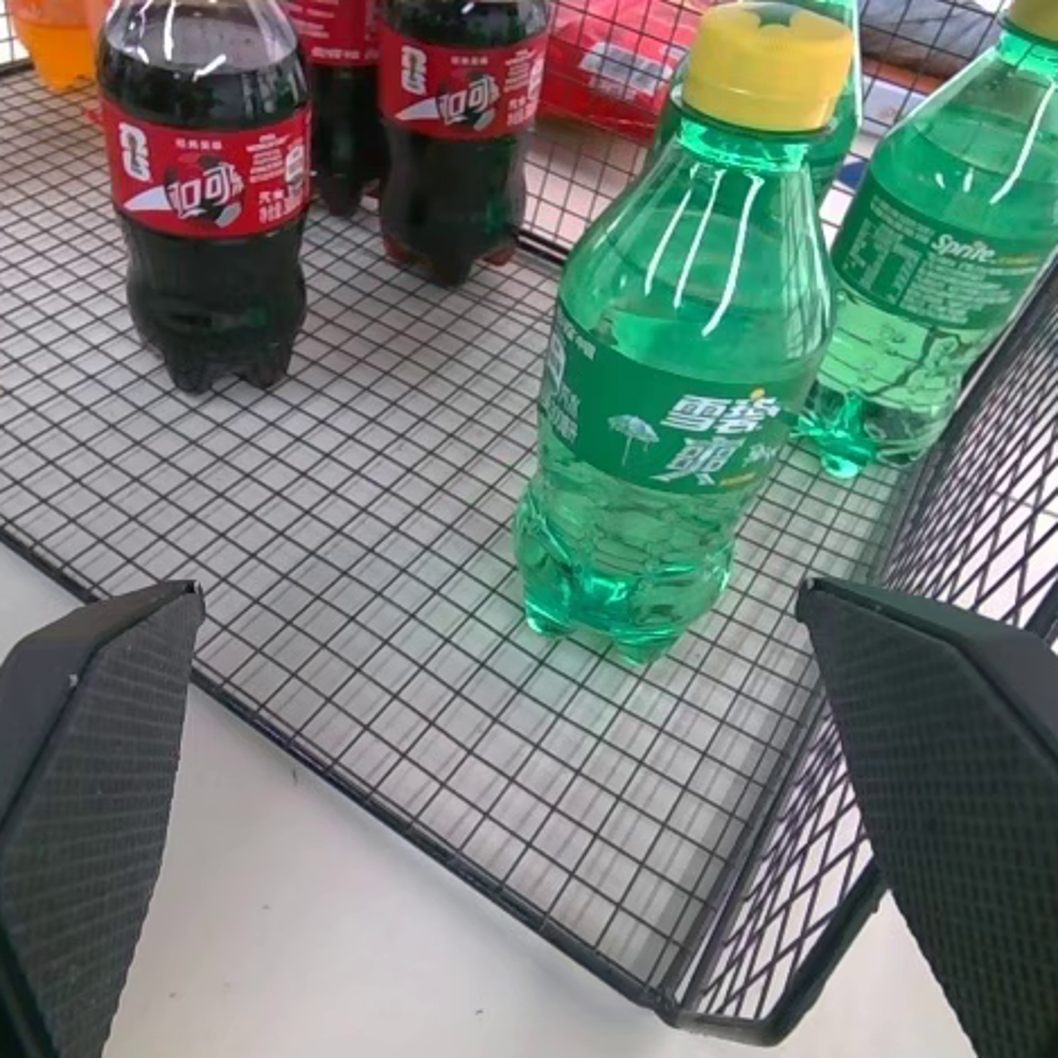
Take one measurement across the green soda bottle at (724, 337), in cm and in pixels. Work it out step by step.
True size ≈ 6.1 cm
Opposite edges: (561, 283), (818, 368)
Size in pixels = √((818 - 561)² + (368 - 283)²) = 271 px
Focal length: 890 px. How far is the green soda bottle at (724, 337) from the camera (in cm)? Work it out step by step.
Depth = focal length × true size / size in pixels = 890 × 6.1 / 271 = 20.0 cm
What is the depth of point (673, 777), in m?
0.24
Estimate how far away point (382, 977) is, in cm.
20.0
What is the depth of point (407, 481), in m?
0.31
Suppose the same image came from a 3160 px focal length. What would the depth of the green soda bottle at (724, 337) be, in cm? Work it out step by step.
Depth = focal length × true size / size in pixels = 3160 × 6.1 / 271 = 71.1 cm
